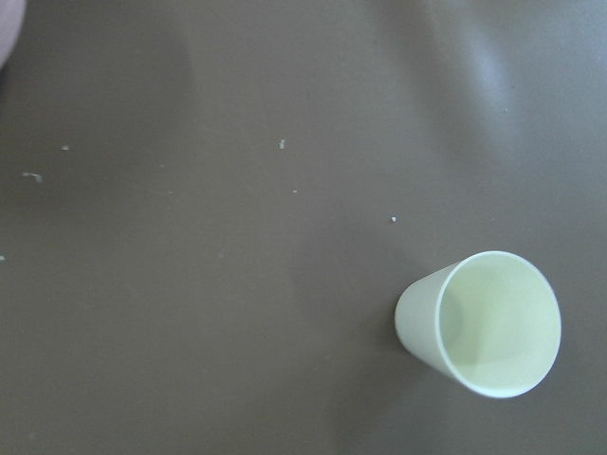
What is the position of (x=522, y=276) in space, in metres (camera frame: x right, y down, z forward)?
(0.135, 0.029, 0.273)

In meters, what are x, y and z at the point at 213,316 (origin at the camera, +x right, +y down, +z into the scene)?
(-0.060, 0.057, 0.293)

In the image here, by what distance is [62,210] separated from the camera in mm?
287

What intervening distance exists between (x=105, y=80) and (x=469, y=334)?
31.7cm

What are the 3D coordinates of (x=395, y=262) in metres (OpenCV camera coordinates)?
(0.068, 0.024, 0.324)

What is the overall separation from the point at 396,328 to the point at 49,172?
0.257 m

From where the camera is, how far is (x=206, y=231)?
0.302 meters

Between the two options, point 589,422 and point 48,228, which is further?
point 589,422

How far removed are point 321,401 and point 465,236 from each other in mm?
162

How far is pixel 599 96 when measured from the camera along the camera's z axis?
38.7 centimetres

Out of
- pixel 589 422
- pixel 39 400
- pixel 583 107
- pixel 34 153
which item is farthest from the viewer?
pixel 583 107

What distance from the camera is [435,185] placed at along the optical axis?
34.1cm

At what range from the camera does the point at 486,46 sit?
373 millimetres

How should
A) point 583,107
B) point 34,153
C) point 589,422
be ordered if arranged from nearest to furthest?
point 34,153 → point 589,422 → point 583,107

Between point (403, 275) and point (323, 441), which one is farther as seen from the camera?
point (403, 275)

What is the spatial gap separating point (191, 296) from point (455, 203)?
209 millimetres

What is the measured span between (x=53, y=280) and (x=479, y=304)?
28.9 cm

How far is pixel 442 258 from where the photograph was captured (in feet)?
1.090

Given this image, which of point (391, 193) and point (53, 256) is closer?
point (53, 256)

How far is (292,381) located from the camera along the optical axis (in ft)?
0.968

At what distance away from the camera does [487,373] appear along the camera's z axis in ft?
0.945

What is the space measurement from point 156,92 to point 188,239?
109 mm

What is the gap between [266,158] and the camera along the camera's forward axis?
0.320m
